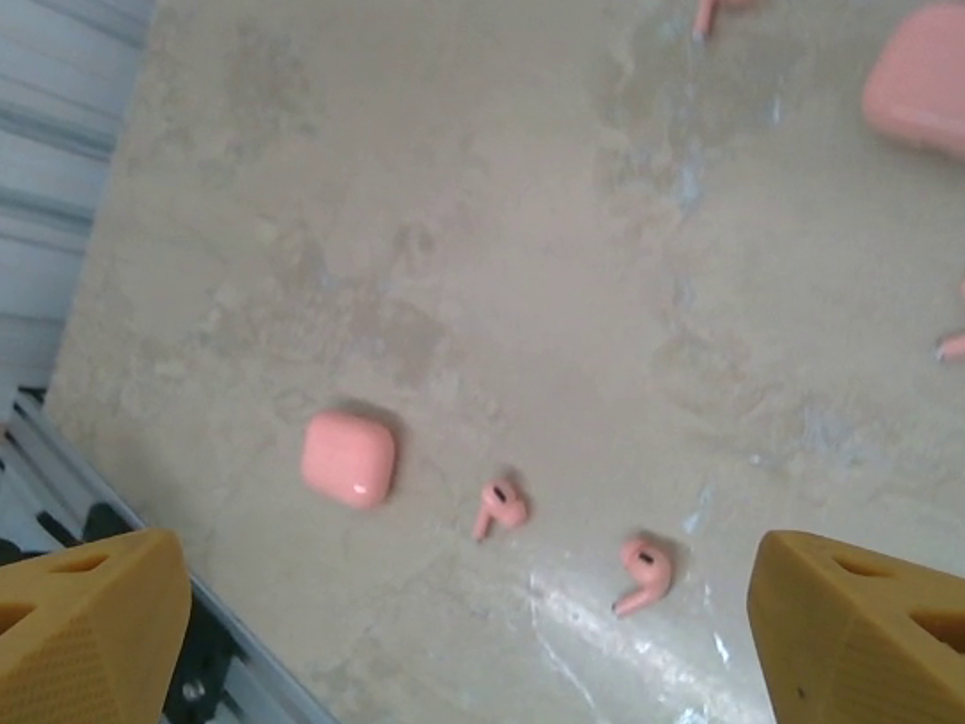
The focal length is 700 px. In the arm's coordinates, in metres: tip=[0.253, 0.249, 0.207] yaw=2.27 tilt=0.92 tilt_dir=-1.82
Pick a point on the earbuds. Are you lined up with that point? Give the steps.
Earbuds: at (502, 504)
Where the gripper would land if lowered straight down: (806, 512)
Offset right in the image ~ -0.121 m
Offset up in the image ~ 0.000 m
Image right, in the arm's axes = (cos(yaw), sin(yaw)) = (cos(2.27), sin(2.27)) = (-0.644, 0.765)
Image up, in the arm's axes = (-sin(yaw), cos(yaw)) = (-0.765, -0.644)
Move = offset right * image right + offset up * image up = -0.121 * (-0.644, 0.765) + 0.000 * (-0.765, -0.644) = (0.078, -0.093) m
Goal = tip + move = (0.253, 0.249) + (0.078, -0.093) = (0.331, 0.156) m
Distance to move = sqrt(0.078**2 + (-0.093)**2) = 0.121 m
Lined up (within 0.02 m)? 0.121 >= 0.02, so no
